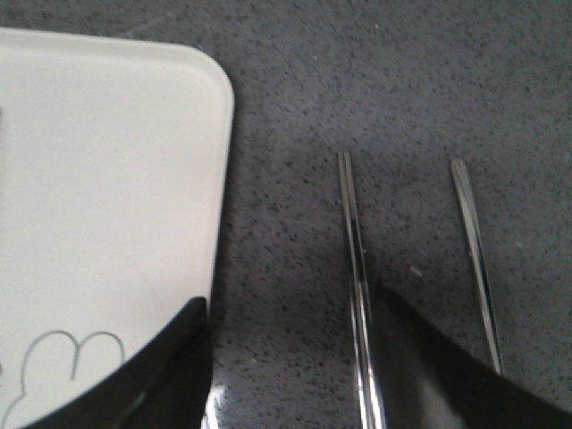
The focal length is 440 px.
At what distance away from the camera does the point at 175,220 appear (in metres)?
0.24

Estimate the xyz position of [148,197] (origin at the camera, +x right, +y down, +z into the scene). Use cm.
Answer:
(-7.3, -0.3, 23.9)

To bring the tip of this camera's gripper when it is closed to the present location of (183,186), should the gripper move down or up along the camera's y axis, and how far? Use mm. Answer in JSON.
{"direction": "up", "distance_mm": 42}

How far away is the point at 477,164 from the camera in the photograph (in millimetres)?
261

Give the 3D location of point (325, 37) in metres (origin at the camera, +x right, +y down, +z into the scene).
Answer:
(0.026, -0.102, 0.270)

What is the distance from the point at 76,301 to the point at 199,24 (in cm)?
17.0

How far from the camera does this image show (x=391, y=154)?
0.26m

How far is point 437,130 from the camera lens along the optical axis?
0.26m

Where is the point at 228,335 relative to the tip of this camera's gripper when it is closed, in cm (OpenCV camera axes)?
(-3.1, 3.6, 11.2)

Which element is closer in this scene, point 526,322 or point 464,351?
point 464,351

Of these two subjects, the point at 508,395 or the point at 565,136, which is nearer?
the point at 508,395

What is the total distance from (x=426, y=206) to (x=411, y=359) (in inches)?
7.19

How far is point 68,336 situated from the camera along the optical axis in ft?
0.73

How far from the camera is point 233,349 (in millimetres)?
228

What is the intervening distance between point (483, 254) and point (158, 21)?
23.1 centimetres

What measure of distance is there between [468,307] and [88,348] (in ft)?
0.66

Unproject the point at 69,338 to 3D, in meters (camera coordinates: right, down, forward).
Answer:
(-0.107, 0.067, 0.221)

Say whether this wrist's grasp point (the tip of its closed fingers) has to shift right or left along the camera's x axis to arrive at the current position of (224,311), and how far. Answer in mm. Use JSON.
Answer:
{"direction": "left", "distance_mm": 34}

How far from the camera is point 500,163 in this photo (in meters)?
0.26

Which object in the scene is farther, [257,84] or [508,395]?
[257,84]

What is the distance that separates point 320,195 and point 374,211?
0.104ft

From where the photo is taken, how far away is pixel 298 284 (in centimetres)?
23.7

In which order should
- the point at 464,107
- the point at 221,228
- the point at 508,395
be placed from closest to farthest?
the point at 508,395 → the point at 221,228 → the point at 464,107

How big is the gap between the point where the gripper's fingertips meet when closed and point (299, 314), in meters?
0.12

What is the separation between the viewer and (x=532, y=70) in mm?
277

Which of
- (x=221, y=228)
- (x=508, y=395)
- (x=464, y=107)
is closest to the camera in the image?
(x=508, y=395)

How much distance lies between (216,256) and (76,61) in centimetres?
13.5
